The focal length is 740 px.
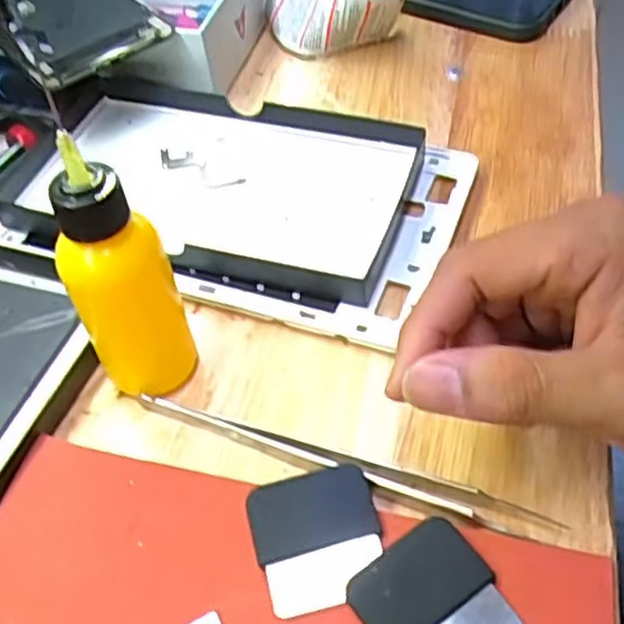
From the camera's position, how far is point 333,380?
28.5cm

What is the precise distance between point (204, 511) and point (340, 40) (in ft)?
0.895

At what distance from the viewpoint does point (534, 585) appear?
224 millimetres

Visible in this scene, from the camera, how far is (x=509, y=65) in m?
0.408

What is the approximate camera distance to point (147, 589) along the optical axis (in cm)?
22.9

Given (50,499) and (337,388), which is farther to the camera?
(337,388)

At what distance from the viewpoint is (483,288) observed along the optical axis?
22.4 centimetres

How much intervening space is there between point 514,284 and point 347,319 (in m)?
0.088

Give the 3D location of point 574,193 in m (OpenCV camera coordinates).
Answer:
(0.122, -0.055, 0.345)

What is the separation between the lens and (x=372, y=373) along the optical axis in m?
0.283

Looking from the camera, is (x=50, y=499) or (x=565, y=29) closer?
(x=50, y=499)

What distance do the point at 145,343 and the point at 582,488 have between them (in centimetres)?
15.7

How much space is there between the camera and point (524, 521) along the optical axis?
244mm

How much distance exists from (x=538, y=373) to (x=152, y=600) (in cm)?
13.4

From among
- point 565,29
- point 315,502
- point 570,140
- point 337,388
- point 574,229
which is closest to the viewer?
point 574,229

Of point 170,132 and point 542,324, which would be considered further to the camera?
point 170,132

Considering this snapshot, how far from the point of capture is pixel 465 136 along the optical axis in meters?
0.372

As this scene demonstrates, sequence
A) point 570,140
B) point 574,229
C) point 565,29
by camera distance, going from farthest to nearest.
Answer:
point 565,29, point 570,140, point 574,229

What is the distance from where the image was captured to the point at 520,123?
0.372m

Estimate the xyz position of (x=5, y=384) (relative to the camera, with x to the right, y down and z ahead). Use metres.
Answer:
(-0.117, 0.028, 0.283)

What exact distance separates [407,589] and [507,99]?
26.2cm

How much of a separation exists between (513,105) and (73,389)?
25.7cm

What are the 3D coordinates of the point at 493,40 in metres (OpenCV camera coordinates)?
(0.103, -0.154, 0.420)
